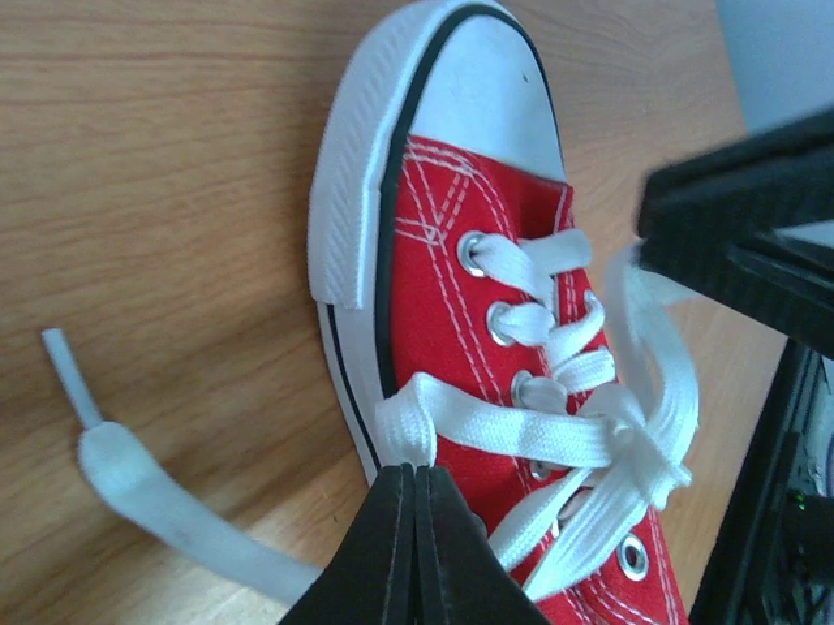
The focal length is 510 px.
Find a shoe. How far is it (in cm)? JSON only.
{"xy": [461, 315], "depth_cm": 10.7}
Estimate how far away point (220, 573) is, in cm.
10.3
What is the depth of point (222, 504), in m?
0.11
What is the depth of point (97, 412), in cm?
9.6
